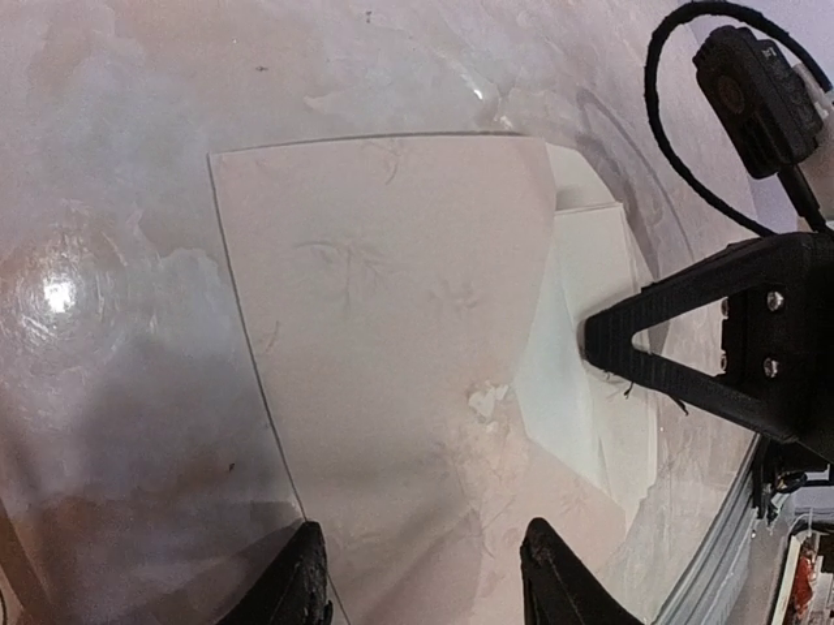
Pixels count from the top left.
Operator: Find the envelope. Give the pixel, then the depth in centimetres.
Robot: 392,327, 11.5 centimetres
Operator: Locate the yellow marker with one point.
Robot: Not in the image
